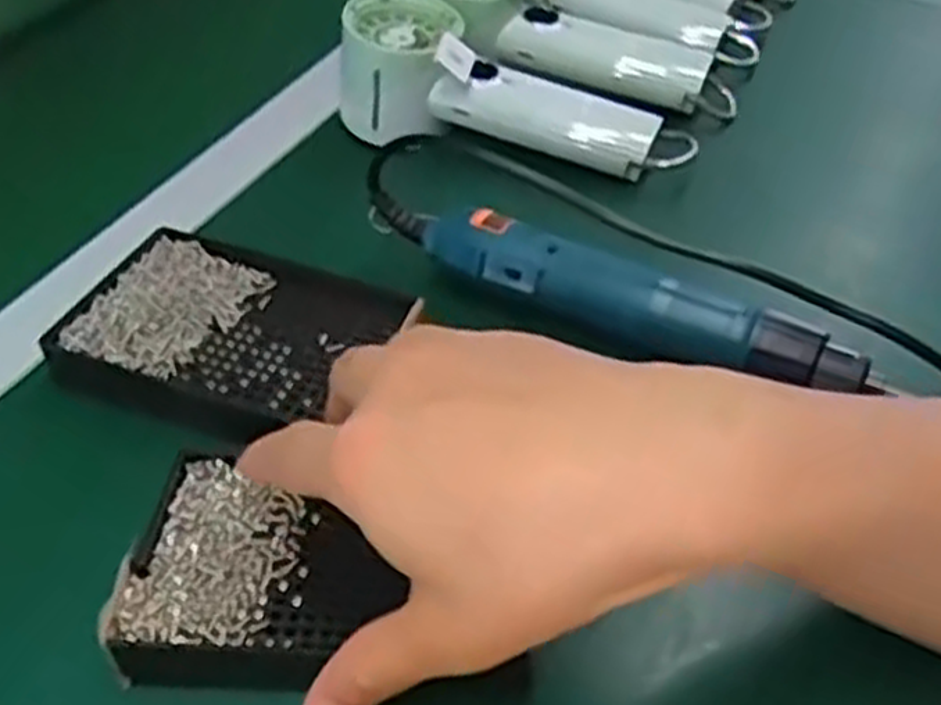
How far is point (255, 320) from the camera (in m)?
0.45
